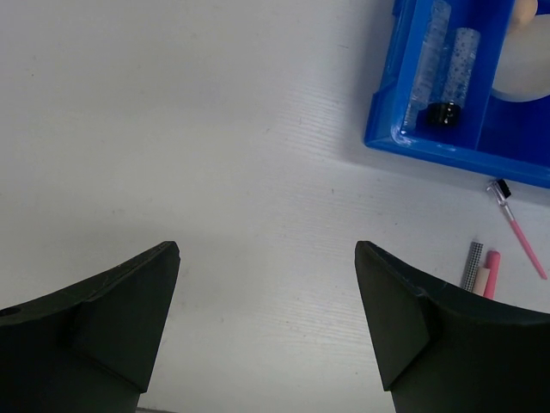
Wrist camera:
Can you tell me whether point (142, 283) or the black cylinder located at (440, 114) is closer to the camera? Answer in JSON.
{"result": "point (142, 283)"}
Can you tell me whether point (439, 47) or point (312, 342) is closer to the camera? Answer in JSON.
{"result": "point (439, 47)"}
need distance point (334, 142) to the black cylinder located at (440, 114)
In cm, please. Answer in JSON.
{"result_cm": 10.5}
How far from point (271, 235) is point (439, 47) (cm)? Answer in JSON.
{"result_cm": 24.2}
For the log: distance between point (96, 27) and point (240, 63) (cm)? Answer in JSON.
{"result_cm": 14.2}
How distant is point (312, 342) from point (142, 283) (cm)? Answer in JSON.
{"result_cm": 30.4}
Where along the depth axis is point (240, 63), counting from the camera (cm)? Answer in JSON.
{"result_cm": 33.6}
